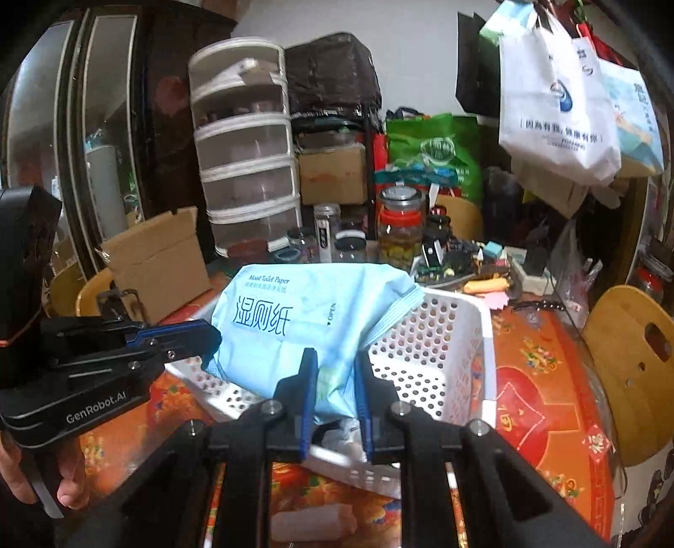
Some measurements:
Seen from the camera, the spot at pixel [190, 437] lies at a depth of 61 millimetres.
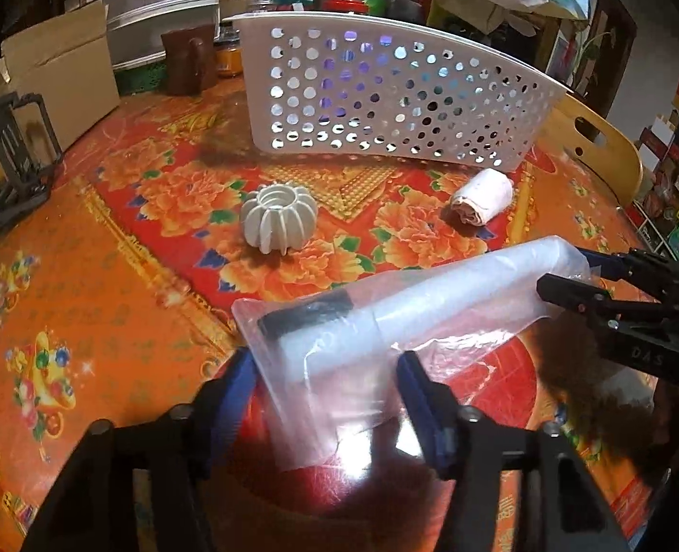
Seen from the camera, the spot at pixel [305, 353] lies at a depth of 114 millimetres.
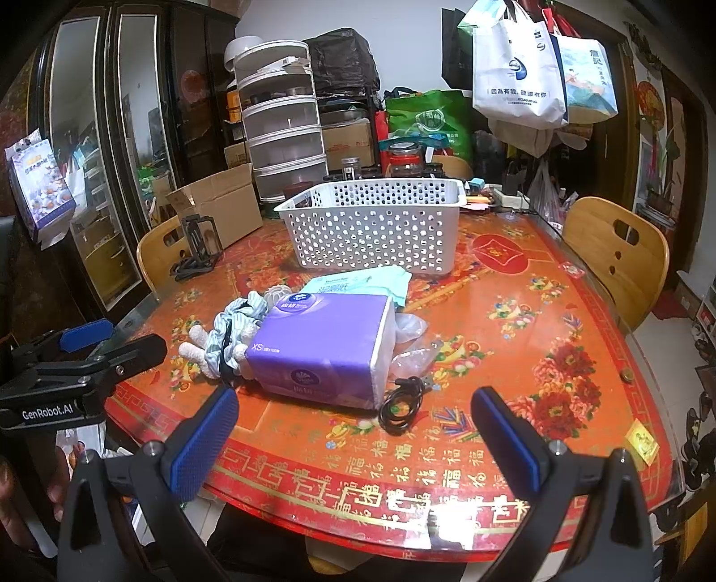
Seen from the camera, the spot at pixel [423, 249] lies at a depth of 385 millimetres.
